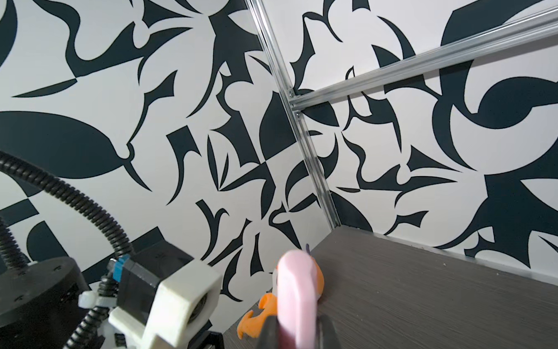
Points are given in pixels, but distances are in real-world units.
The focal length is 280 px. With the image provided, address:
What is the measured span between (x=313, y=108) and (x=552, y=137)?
538mm

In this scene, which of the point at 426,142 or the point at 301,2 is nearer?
the point at 426,142

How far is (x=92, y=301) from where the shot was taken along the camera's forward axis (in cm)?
17.2

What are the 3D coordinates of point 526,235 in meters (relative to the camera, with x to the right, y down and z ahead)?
(0.467, 0.108, 0.496)

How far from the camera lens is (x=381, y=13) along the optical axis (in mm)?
530

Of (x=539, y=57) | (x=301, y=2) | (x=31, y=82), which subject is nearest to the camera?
(x=539, y=57)

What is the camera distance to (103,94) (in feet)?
2.062

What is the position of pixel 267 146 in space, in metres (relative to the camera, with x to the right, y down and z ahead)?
(-0.032, -0.081, 0.844)

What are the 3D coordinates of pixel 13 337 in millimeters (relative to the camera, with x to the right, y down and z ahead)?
(-154, 89, 176)

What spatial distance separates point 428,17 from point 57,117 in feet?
2.399

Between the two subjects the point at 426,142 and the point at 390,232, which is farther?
the point at 390,232

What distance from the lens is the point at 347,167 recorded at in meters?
0.812

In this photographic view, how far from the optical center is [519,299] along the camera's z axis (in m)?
0.461

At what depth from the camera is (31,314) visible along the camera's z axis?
178 millimetres

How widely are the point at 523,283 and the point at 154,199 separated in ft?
2.551

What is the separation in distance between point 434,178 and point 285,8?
54.9cm

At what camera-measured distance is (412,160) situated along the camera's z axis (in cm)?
62.6

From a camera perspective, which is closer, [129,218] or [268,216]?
[129,218]

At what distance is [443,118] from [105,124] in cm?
70.8

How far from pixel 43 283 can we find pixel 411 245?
27.68 inches

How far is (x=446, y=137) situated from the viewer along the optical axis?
539 millimetres

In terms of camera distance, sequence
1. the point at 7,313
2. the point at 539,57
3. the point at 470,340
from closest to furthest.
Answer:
the point at 7,313, the point at 539,57, the point at 470,340

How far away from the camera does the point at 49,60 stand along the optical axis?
580mm
